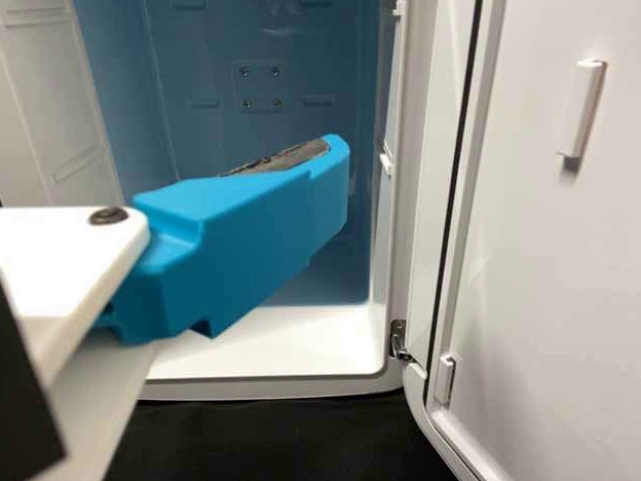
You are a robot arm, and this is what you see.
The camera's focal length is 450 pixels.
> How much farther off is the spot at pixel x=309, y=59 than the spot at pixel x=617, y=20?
roughly 27.7 cm
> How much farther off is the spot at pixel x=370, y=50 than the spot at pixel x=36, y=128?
roughly 16.3 cm
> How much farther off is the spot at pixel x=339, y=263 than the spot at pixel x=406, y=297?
roughly 15.7 cm
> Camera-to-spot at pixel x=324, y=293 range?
roughly 42.6 cm
